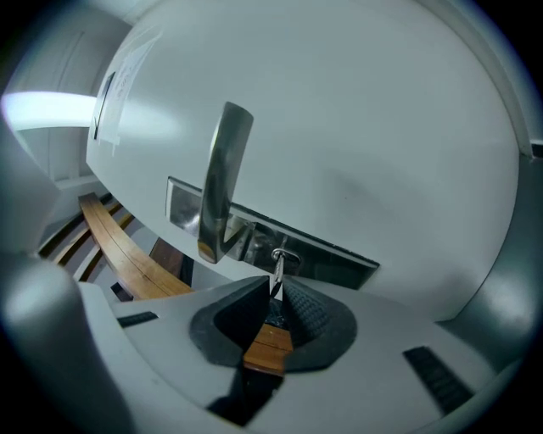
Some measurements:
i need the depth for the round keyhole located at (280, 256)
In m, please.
0.153
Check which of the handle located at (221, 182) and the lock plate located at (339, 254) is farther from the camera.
lock plate
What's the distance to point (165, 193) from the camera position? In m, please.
0.166
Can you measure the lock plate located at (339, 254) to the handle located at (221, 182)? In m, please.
0.148
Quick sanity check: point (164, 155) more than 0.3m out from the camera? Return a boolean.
false
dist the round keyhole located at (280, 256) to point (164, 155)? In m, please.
0.227
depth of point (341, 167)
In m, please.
0.121
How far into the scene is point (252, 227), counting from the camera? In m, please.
0.149
